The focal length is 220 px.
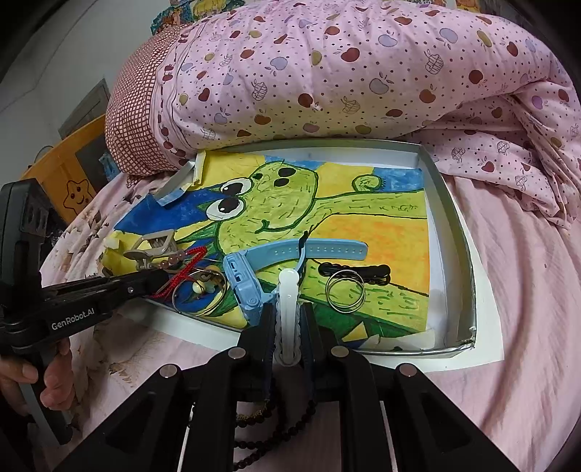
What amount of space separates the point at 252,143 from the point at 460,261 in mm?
296

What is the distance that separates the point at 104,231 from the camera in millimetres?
297

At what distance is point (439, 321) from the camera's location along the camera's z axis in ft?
0.421

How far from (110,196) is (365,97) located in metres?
0.529

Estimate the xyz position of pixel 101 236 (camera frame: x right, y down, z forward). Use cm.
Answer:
(-32.3, -2.9, 28.8)

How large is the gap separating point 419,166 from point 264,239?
212 millimetres

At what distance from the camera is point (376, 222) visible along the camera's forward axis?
20.0 centimetres

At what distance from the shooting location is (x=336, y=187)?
245 mm

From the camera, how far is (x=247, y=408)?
0.120 meters

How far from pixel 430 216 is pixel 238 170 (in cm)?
26.2

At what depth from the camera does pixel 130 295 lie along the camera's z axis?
14.6 centimetres

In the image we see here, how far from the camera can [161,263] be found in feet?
0.645

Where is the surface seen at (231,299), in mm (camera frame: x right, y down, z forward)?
(-45, 38, 178)

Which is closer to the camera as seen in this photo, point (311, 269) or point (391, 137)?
point (311, 269)

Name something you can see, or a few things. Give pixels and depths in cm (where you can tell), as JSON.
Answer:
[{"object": "blue watch", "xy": [251, 277], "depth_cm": 13.8}, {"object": "dark bead bracelet", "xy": [284, 434]}, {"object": "black hair tie", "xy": [354, 271]}, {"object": "rolled pink apple-print quilt", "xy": [345, 73], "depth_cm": 16.3}, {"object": "white hair clip", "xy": [288, 312], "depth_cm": 11.7}, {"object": "gold bangle", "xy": [198, 294]}]

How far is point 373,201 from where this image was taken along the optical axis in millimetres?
219

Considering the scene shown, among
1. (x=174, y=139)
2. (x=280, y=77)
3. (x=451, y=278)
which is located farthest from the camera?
(x=174, y=139)

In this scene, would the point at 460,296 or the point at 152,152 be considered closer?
the point at 460,296
